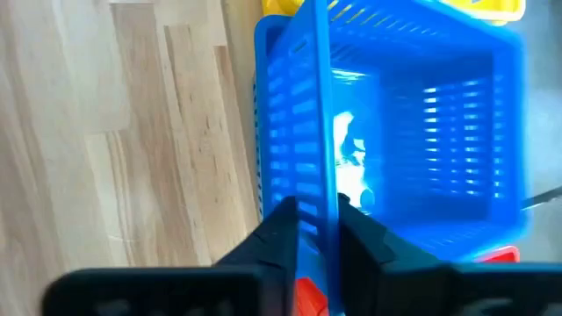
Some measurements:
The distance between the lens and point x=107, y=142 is 0.274 metres.
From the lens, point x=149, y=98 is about 0.286 metres away.
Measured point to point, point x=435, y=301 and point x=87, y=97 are 0.315 metres apart.
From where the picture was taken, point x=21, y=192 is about 0.250 metres away.
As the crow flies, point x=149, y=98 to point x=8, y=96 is 0.111 metres.
